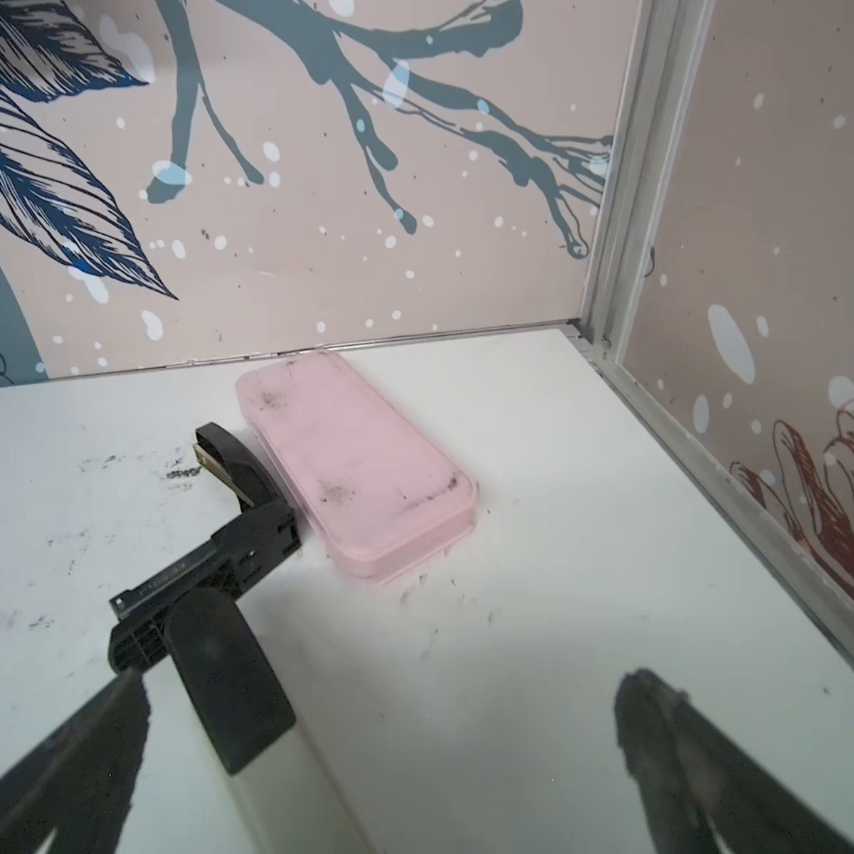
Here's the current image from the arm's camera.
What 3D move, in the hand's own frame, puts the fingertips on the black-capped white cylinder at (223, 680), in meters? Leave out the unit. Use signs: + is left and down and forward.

[0.055, 0.063, 0.050]

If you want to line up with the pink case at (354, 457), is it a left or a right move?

left

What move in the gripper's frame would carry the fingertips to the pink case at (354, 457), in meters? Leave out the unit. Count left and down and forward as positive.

[0.016, 0.063, 0.190]

